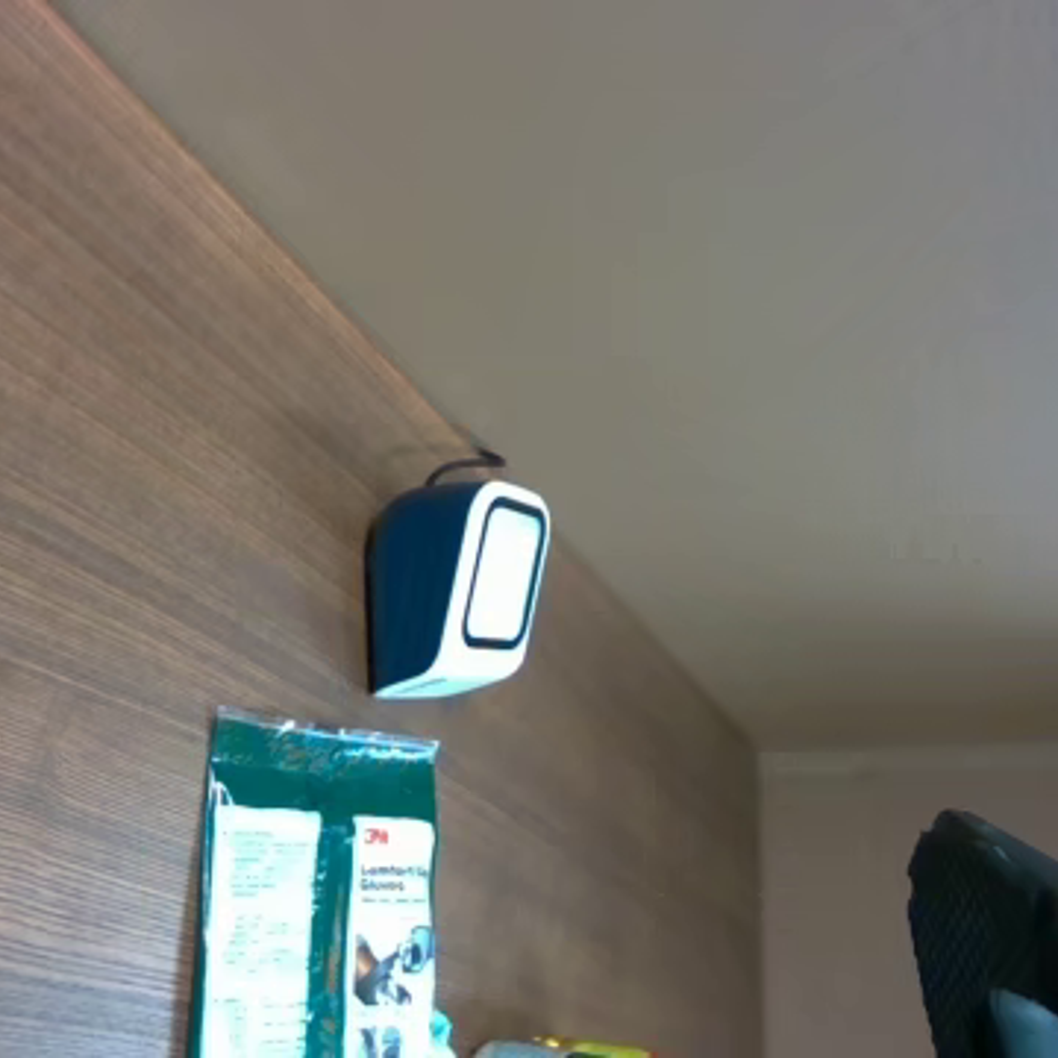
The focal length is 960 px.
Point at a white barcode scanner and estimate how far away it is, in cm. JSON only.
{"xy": [459, 533], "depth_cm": 50.5}
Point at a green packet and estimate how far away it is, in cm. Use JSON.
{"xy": [315, 959], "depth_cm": 43.1}
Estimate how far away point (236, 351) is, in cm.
49.4
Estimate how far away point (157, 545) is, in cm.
43.0
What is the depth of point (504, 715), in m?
0.649
